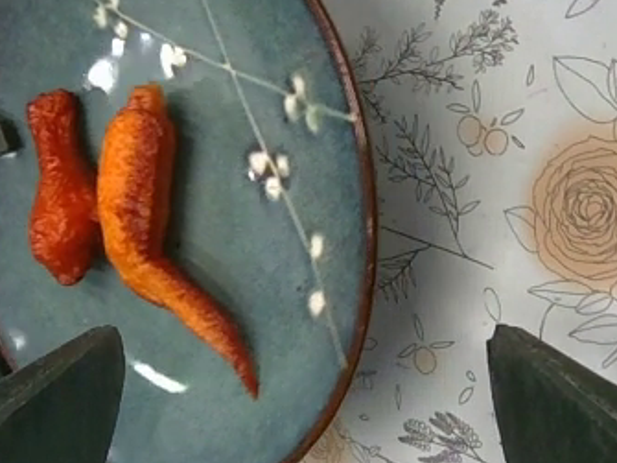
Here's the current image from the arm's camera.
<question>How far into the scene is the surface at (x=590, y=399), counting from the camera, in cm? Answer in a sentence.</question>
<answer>The surface at (x=590, y=399) appears at a camera distance of 9.9 cm.</answer>
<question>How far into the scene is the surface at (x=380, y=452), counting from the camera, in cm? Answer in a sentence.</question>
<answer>The surface at (x=380, y=452) appears at a camera distance of 25.7 cm.</answer>
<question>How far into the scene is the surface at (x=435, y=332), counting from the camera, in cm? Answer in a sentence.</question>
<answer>The surface at (x=435, y=332) appears at a camera distance of 23.9 cm.</answer>
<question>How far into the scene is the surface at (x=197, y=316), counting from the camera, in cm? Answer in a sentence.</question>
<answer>The surface at (x=197, y=316) appears at a camera distance of 24.0 cm.</answer>
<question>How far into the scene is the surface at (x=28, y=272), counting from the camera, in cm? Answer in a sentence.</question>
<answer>The surface at (x=28, y=272) appears at a camera distance of 30.3 cm.</answer>
